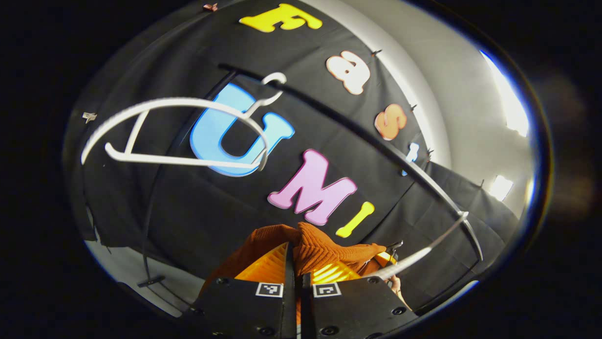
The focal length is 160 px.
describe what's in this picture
A fisheye view past a gripper shows an orange garment, a white clothes hanger and a dark rod in front of a black cloth backdrop with colourful letters on it.
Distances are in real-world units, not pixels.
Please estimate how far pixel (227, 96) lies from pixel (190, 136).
Approx. 19.0 centimetres.
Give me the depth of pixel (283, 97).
Approx. 47.3 centimetres.
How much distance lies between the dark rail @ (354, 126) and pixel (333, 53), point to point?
Approx. 57.8 centimetres.
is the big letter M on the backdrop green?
No, the letter M is pink.
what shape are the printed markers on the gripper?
The markers on the gripper are square.
